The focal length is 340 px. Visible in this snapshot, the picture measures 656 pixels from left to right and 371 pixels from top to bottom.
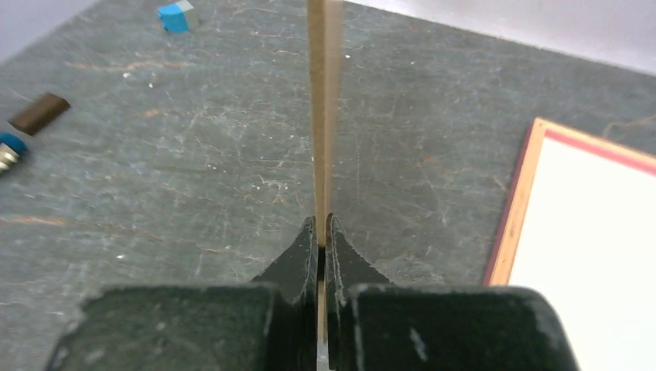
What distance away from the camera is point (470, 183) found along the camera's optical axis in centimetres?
38.2

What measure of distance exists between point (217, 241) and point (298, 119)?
0.188 metres

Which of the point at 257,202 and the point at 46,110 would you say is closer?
the point at 257,202

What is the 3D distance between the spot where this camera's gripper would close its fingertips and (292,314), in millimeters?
106

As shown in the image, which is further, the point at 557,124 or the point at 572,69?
the point at 572,69

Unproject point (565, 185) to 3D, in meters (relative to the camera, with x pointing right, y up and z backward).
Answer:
(0.273, 0.002, -0.378)

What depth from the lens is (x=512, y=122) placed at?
437 millimetres

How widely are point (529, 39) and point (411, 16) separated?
7.67 inches

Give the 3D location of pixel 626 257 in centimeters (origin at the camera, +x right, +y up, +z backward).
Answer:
(30.2, -7.2, -33.4)

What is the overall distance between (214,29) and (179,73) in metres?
0.114

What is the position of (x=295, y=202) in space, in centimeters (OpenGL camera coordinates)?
(-3.4, -1.7, -36.7)

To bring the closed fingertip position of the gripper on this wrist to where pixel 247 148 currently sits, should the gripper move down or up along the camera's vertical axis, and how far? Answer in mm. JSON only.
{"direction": "up", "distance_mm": 63}

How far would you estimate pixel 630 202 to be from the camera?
366mm

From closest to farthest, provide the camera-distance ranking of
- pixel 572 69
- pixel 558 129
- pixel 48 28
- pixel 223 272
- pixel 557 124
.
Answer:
pixel 223 272 < pixel 558 129 < pixel 557 124 < pixel 572 69 < pixel 48 28

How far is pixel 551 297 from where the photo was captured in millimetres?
312

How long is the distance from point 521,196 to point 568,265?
0.079m

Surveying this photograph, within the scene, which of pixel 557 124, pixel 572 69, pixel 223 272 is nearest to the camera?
pixel 223 272

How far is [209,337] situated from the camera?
30mm

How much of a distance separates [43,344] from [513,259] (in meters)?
0.424

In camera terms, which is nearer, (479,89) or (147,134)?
(147,134)

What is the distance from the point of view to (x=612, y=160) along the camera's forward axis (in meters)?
0.394

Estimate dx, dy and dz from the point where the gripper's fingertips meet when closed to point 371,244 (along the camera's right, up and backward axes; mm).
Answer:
(48, -42, -191)

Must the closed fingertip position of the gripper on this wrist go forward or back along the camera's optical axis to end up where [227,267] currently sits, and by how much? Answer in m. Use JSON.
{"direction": "forward", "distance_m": 0.175}

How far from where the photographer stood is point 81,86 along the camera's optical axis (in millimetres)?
465

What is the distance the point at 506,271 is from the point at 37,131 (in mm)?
561

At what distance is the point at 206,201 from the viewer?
1.198ft

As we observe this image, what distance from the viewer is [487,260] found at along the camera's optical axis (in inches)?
13.08
